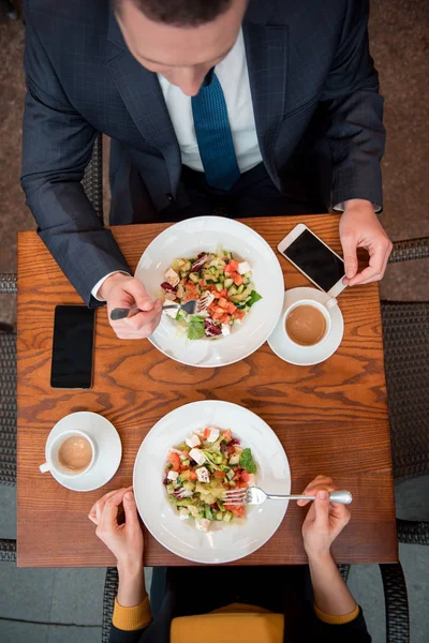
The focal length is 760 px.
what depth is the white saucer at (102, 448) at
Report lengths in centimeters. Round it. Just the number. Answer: 130
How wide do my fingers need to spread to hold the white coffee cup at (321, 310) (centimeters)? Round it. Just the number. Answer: 8
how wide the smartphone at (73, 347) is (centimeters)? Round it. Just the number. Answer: 7
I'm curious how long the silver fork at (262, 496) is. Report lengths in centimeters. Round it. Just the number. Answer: 21
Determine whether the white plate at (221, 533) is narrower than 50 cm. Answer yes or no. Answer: Yes
